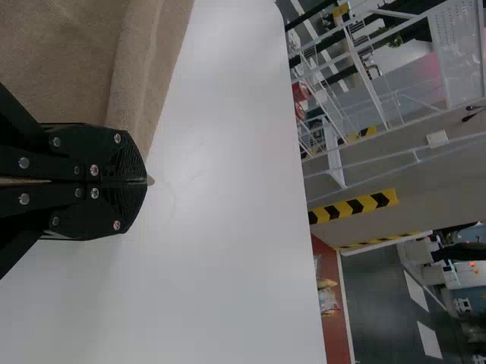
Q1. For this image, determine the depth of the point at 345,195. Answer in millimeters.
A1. 2385mm

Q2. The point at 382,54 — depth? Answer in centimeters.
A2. 882.5cm

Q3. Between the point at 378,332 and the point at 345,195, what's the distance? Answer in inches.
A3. 83.5in

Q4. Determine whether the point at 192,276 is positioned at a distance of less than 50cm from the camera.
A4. yes

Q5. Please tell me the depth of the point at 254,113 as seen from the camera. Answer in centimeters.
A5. 61.9cm

